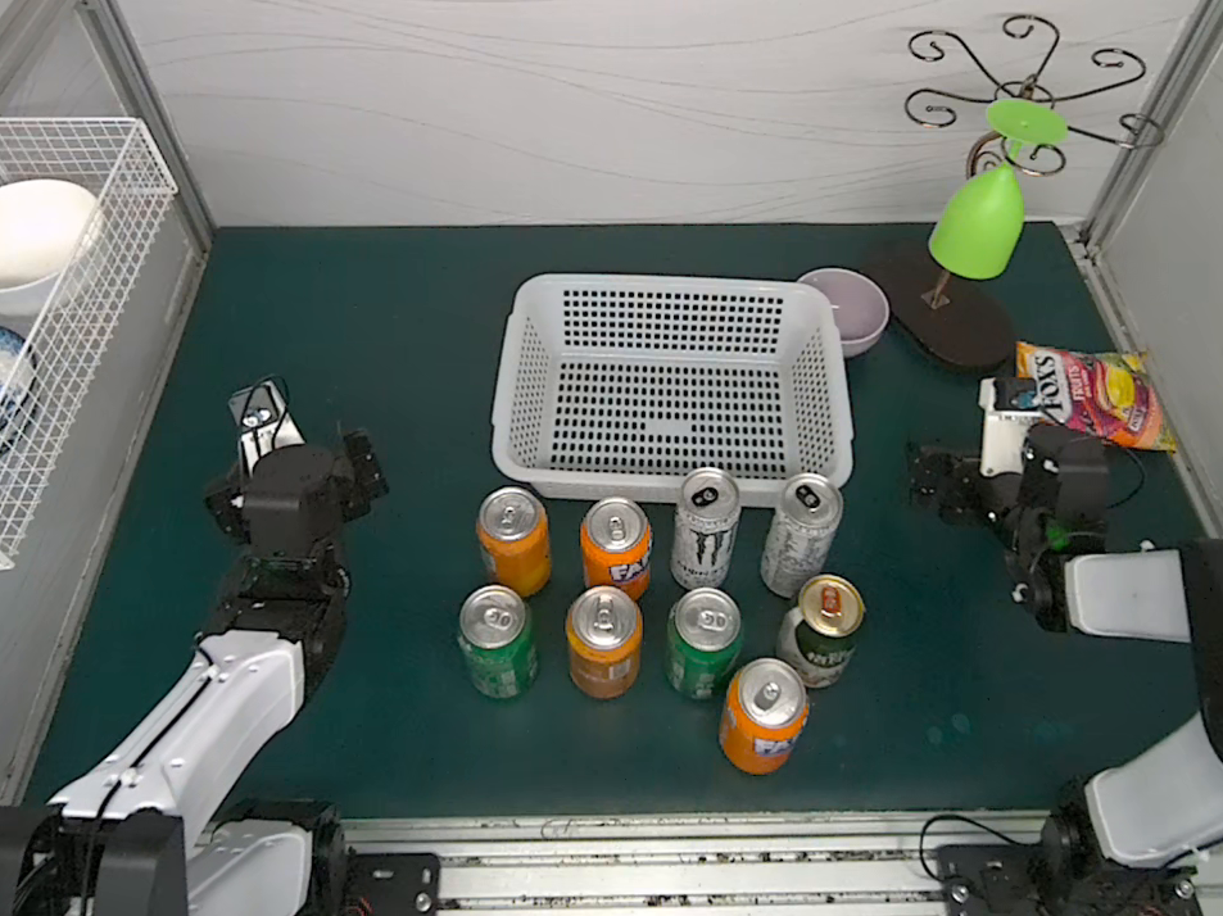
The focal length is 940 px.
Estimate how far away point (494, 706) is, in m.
0.856
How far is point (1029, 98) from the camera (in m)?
0.922
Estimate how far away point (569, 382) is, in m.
1.085
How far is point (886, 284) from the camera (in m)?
1.130
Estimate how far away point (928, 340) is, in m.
1.121
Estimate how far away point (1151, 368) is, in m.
1.174
